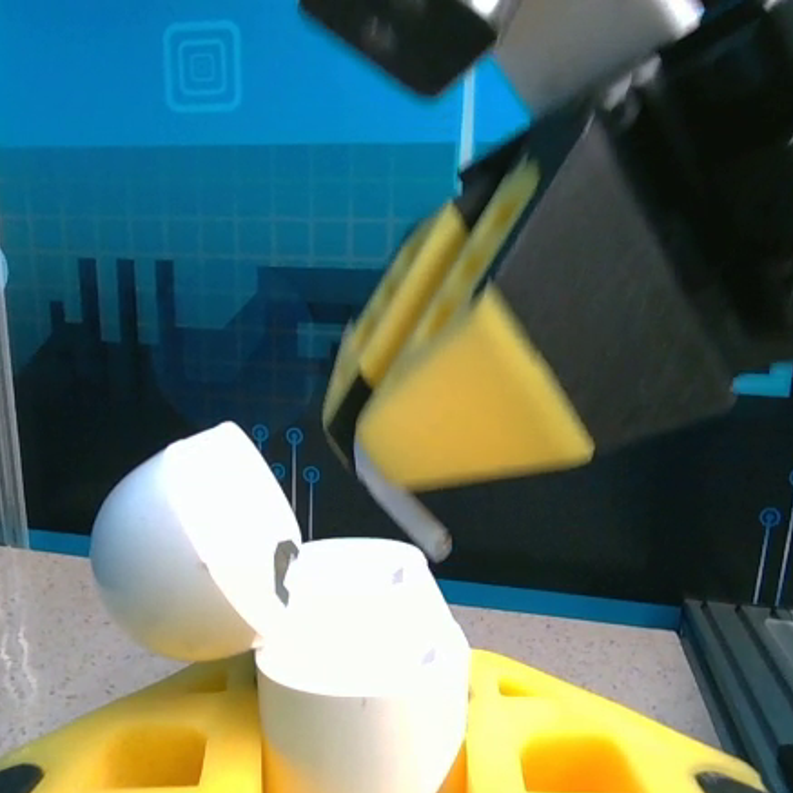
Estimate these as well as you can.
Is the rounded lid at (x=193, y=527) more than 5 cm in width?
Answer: no
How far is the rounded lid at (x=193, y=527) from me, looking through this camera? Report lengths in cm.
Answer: 7.0
